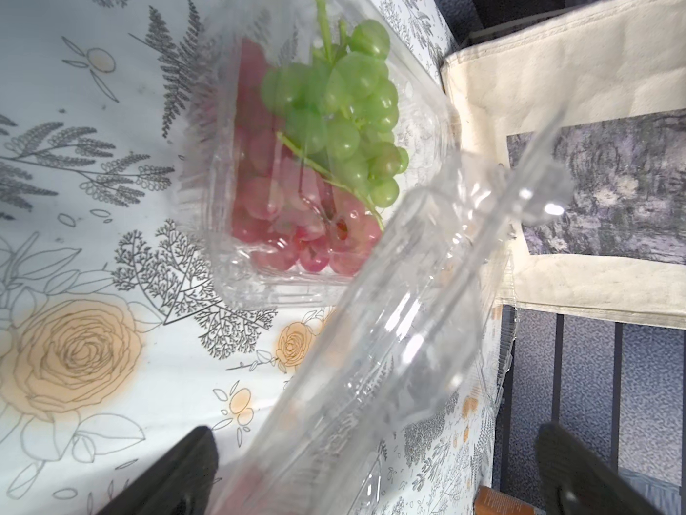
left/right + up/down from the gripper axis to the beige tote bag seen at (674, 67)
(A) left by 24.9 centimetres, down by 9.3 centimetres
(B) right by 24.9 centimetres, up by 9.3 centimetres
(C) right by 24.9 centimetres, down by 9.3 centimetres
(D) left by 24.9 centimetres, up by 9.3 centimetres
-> B
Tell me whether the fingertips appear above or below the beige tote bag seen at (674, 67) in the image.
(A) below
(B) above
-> A
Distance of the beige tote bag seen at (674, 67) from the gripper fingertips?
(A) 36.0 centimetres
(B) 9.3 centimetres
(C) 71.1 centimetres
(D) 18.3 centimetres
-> A
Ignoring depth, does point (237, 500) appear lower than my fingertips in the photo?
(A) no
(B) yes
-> B
